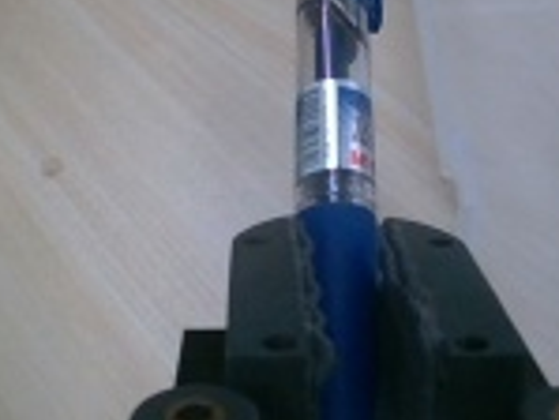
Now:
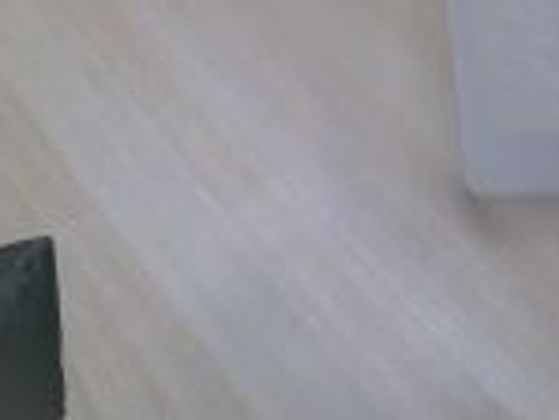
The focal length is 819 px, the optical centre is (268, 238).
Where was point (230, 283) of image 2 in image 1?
out of view
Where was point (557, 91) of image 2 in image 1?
out of view
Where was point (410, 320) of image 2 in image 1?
out of view
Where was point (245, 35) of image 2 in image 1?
hidden
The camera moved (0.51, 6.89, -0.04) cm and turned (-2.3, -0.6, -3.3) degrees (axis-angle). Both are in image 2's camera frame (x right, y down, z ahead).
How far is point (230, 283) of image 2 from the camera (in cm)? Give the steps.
Match in image 1: out of view, so can't triangulate
Depth by eye ≈ 14.9 cm
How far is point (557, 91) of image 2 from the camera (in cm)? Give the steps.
Match in image 1: out of view, so can't triangulate
Depth by eye ≈ 16.4 cm
